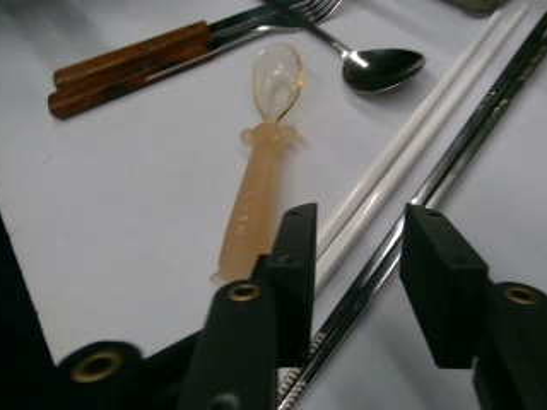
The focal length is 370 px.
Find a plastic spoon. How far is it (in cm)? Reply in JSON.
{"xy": [279, 67], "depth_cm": 20.8}
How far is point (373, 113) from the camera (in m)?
0.182
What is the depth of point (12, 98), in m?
0.240
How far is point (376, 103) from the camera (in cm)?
18.6
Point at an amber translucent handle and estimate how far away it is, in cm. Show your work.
Location: (252, 224)
Endpoints: (237, 200), (275, 208)
Span in the image = √((275 - 237)² + (208 - 200)²) = 39 px
Actual span ≈ 1.6 cm
Depth = focal length · actual span / span in the image = 370 · 1.6 / 39 = 15.2 cm
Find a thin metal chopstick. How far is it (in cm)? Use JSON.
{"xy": [494, 105], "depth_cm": 17.3}
